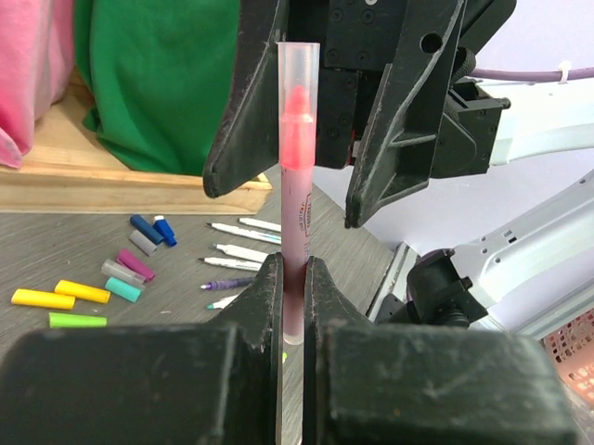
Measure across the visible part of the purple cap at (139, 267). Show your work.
Real size ≈ 4.1 cm
Edge pixels: (118, 253), (154, 276)
Apparent size = sqrt((154 - 118)^2 + (276 - 253)^2) = 43 px
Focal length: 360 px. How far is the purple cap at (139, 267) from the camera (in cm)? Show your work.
Depth = focal length * real size / apparent size = 360 * 4.1 / 43 = 34.3 cm
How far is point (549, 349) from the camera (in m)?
0.699
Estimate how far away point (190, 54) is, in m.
0.389
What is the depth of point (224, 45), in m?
0.370
